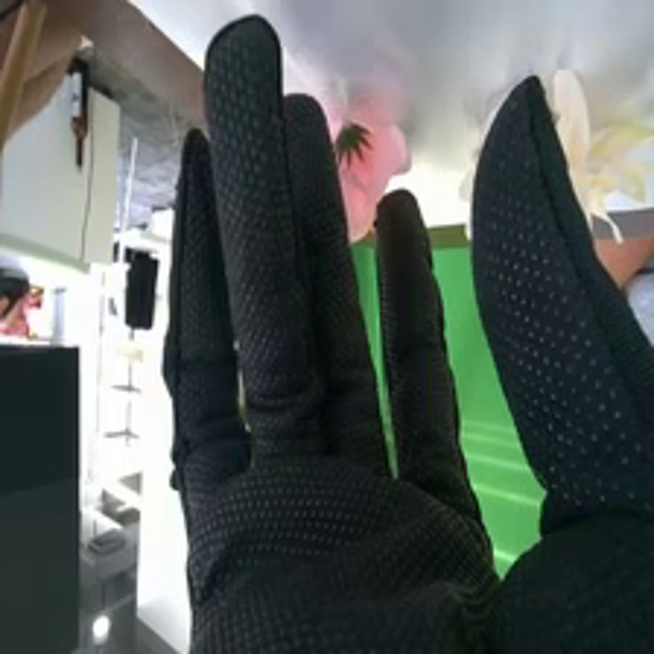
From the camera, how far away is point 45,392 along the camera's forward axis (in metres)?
0.70

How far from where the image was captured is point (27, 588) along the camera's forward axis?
65.4 cm

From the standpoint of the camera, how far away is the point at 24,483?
25.91 inches

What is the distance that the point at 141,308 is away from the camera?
2.81m

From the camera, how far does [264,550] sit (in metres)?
0.07

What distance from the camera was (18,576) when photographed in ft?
2.11

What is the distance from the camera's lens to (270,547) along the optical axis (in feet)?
0.24

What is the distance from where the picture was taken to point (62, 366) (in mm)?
733

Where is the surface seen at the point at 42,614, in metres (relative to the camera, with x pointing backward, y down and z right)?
(-0.673, 0.335, -0.591)

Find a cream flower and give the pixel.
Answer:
(585, 153)

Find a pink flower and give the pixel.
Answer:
(369, 153)

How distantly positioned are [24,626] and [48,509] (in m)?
0.12

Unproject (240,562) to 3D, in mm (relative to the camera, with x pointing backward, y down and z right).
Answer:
(-74, 30, -20)
